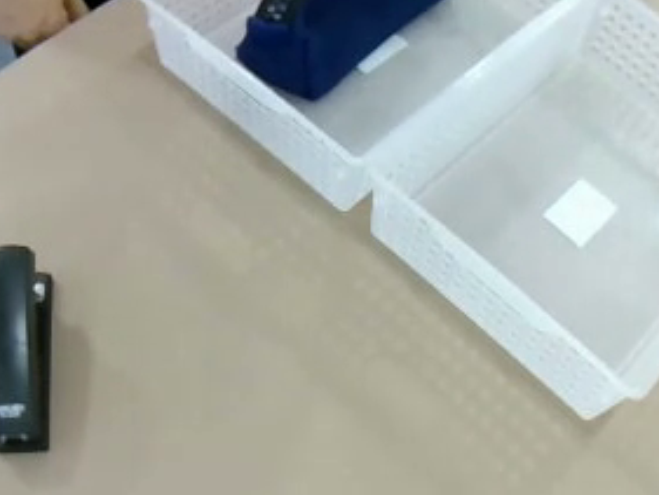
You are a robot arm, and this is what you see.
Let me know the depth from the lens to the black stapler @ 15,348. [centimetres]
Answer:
45.9 centimeters
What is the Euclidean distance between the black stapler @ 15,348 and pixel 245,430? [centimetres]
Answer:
14.5 centimeters
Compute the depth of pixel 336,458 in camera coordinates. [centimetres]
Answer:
49.6 centimeters
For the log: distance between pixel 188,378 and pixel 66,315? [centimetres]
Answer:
9.1 centimeters
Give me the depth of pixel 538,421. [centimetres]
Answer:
52.2 centimeters
